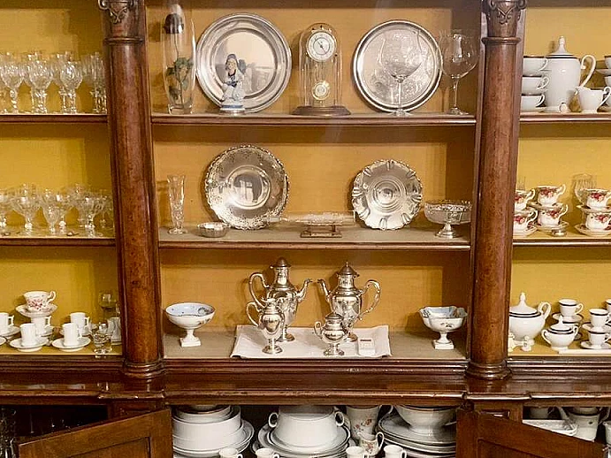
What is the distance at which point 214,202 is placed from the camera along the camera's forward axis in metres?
3.24

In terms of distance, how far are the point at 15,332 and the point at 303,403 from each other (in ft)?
3.84

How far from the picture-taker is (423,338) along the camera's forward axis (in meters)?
3.25

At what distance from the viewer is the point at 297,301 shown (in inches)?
126

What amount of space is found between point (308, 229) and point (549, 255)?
94cm

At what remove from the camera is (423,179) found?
3.22m

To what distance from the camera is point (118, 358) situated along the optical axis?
3.07m

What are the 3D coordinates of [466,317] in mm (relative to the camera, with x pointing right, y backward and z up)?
(589, -3112, -325)

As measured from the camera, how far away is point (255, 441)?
10.5ft

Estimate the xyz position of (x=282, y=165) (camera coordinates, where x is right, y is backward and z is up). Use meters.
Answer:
(-0.08, -3.23, 0.23)

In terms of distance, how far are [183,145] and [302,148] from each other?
446 millimetres

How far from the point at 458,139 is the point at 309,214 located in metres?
0.62

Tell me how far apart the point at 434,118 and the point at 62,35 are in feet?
4.45

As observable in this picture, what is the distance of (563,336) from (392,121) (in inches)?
39.5

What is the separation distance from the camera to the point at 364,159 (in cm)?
322

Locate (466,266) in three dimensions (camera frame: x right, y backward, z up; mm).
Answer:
(615, -3259, -144)

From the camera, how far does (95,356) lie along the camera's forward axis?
121 inches

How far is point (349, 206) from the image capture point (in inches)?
128
